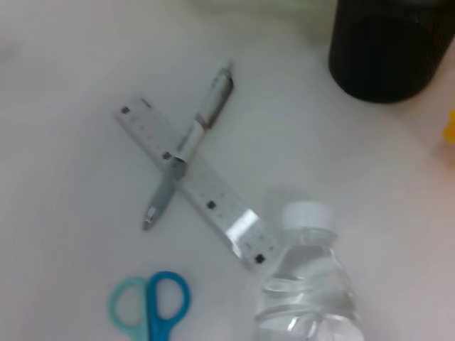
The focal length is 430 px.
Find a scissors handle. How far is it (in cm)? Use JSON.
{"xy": [160, 325], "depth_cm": 27.3}
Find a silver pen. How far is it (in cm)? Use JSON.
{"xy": [222, 87], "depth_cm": 33.4}
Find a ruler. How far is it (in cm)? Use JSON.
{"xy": [239, 226], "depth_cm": 29.4}
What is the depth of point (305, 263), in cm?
26.8
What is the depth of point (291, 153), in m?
0.311
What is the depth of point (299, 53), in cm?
34.4
